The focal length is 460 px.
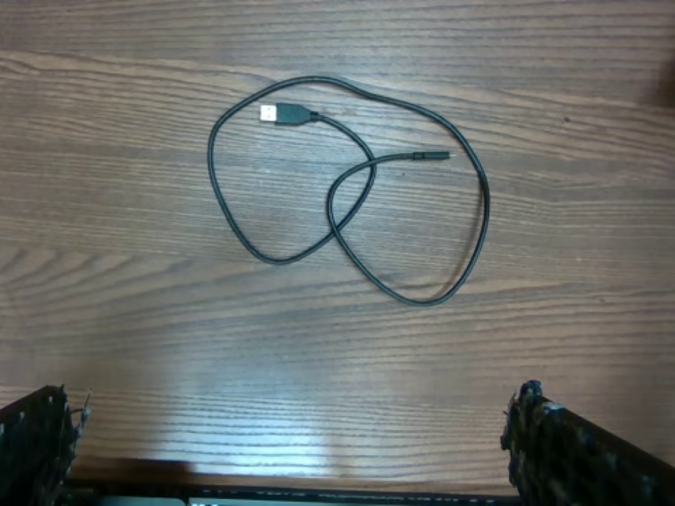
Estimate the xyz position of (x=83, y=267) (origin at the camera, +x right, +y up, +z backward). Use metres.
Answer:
(-0.216, -0.013, -0.370)

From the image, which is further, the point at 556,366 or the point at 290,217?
the point at 556,366

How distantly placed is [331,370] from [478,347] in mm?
135

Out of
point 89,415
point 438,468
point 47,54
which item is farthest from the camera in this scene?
point 438,468

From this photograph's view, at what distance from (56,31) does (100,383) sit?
29.7 centimetres

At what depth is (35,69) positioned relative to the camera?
349 millimetres

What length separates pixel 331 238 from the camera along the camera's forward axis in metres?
0.394

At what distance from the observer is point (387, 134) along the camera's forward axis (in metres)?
0.393

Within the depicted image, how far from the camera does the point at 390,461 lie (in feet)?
1.389

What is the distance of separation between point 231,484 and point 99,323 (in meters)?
0.187

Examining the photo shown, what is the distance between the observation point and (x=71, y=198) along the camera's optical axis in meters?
0.363

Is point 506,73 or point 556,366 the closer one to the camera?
point 506,73

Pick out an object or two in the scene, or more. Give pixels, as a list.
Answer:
- looped cable (284,115)

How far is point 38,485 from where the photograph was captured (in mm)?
80

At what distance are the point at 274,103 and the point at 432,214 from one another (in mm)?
164

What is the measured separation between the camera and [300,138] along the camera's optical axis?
384mm

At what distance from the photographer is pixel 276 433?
0.407m

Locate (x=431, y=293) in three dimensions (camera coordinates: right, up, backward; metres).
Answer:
(0.081, -0.035, -0.412)
